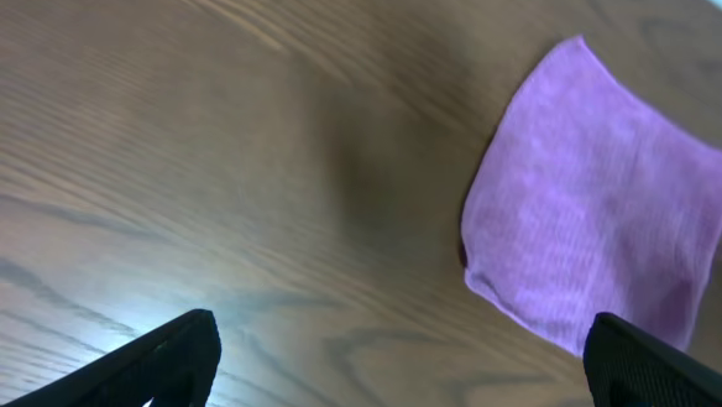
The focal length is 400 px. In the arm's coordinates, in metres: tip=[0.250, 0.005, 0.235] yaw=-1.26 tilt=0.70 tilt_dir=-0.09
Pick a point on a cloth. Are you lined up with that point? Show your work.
Cloth: pixel (602, 196)
Going straight down, the gripper lands at: (302, 281)
Offset right in the image ~ 0.309 m
Offset up in the image ~ 0.088 m
Image right, in the arm's axes = (cos(yaw), sin(yaw)) = (cos(-1.26), sin(-1.26)) = (0.306, -0.952)
Image up, in the arm's axes = (-sin(yaw), cos(yaw)) = (0.952, 0.306)
Move = offset right * image right + offset up * image up = 0.309 * (0.306, -0.952) + 0.088 * (0.952, 0.306) = (0.178, -0.267) m
Goal = tip + move = (0.250, 0.005) + (0.178, -0.267) = (0.428, -0.262) m
Length of the move = sqrt(0.178**2 + (-0.267)**2) = 0.321 m
Lined up (within 0.02 m)? 0.321 >= 0.02, so no
